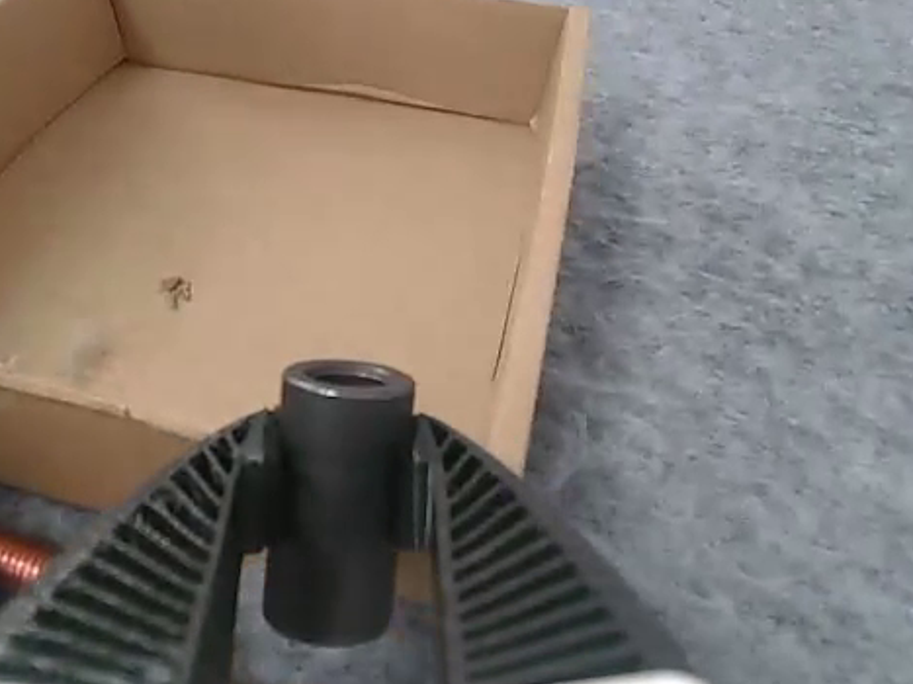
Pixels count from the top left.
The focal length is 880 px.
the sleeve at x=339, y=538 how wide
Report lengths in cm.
about 1.6 centimeters
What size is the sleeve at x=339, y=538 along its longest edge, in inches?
about 1.4 inches
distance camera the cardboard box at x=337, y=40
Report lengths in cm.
about 26.2 centimeters
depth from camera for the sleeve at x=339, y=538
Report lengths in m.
about 0.112 meters
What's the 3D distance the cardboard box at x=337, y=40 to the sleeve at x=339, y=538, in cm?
about 18.1 centimeters
